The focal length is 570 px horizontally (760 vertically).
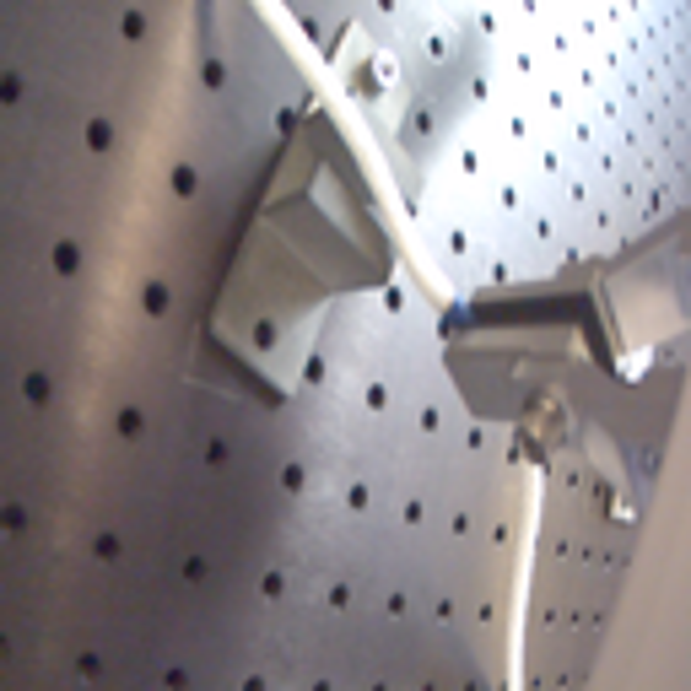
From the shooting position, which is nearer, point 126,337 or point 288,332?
point 126,337

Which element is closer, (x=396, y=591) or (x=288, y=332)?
(x=288, y=332)

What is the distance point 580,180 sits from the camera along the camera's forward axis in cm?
25.4

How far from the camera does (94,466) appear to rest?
0.422ft

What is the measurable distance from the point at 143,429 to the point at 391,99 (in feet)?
0.361

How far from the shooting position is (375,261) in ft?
0.471

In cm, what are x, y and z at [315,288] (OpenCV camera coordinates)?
(-1.0, -1.3, 16.3)

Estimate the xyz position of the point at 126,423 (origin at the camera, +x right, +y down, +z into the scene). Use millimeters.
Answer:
(-62, 15, 149)

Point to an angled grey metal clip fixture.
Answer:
[283,245]

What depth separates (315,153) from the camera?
0.161 meters

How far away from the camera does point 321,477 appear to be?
6.64 inches

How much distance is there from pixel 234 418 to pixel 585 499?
187 millimetres

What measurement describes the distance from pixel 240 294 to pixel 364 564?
0.077 meters

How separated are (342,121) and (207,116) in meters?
0.040

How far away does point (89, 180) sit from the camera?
12.7 centimetres

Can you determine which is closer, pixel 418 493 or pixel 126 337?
pixel 126 337

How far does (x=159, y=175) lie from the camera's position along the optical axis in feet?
0.452

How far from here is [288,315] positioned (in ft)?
0.518
